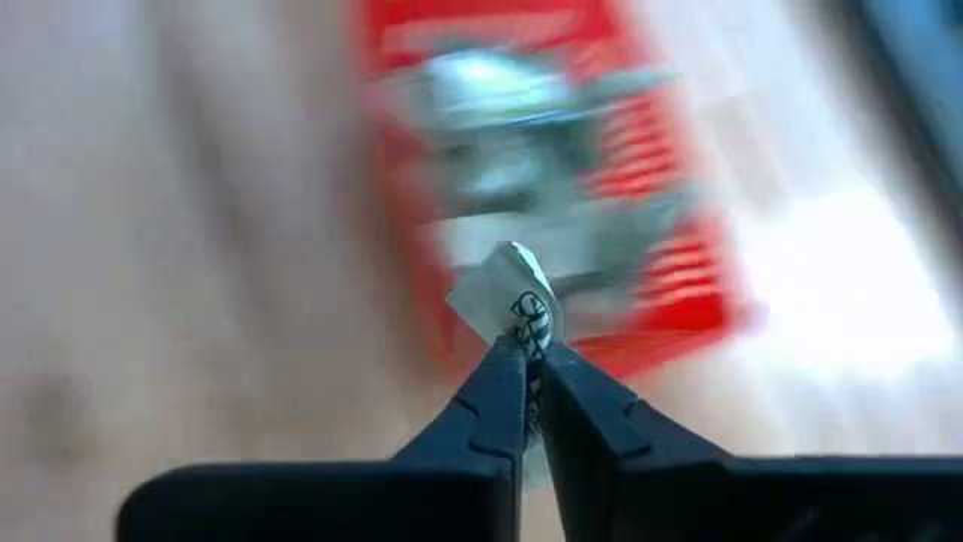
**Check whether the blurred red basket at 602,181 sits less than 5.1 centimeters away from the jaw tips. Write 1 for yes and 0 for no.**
0

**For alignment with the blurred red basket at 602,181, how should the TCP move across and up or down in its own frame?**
right: 3.4 centimeters, up: 2.2 centimeters

